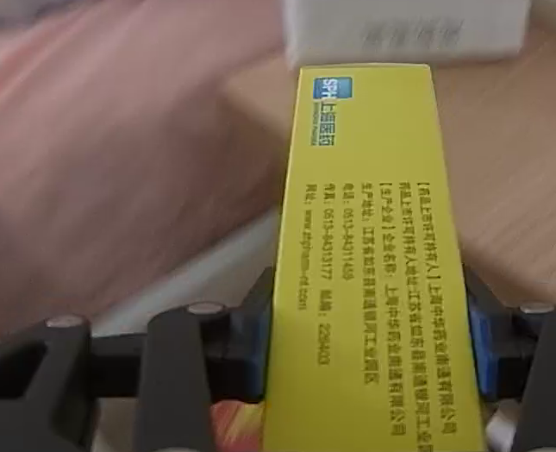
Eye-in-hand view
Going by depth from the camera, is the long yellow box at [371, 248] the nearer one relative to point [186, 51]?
yes
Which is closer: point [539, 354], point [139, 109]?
Point [539, 354], I think.
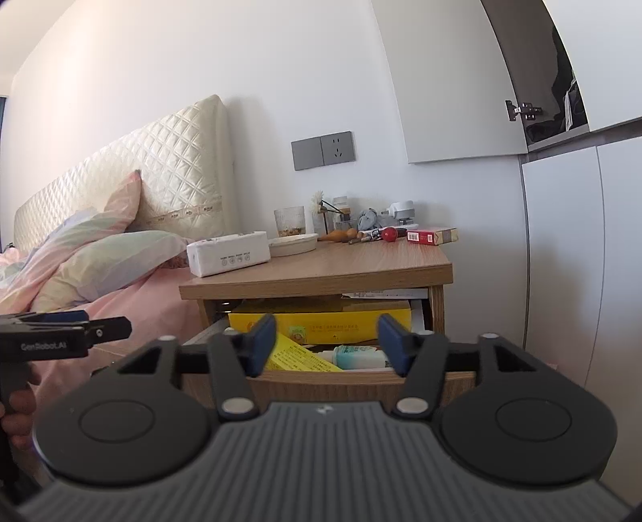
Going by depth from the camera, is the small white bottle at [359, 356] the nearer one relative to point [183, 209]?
yes
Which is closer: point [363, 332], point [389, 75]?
Point [363, 332], I think.
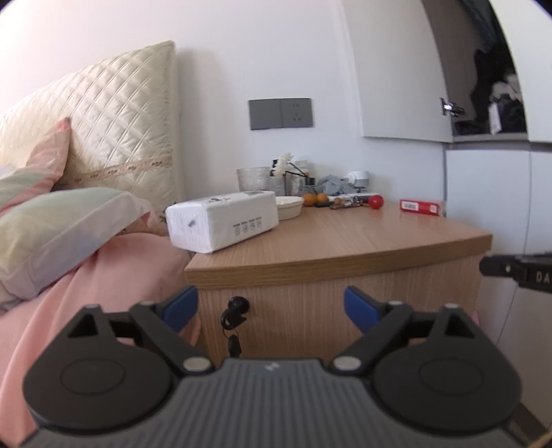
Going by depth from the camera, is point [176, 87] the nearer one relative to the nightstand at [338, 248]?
no
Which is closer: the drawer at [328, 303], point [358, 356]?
Point [358, 356], I think.
